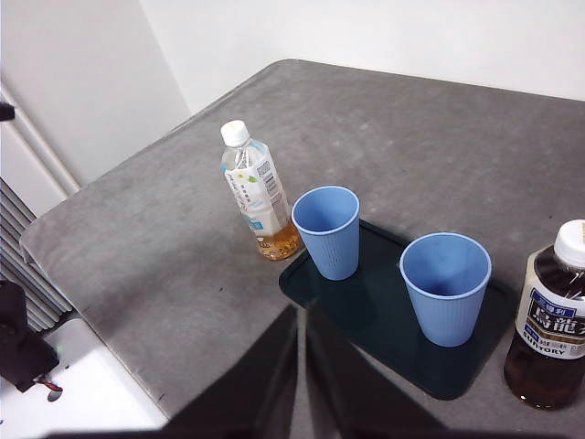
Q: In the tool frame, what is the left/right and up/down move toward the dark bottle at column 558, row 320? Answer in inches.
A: You'd move 7.4 in right and 4.3 in down.
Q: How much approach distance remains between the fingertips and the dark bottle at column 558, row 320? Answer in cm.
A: 15.2 cm or so.
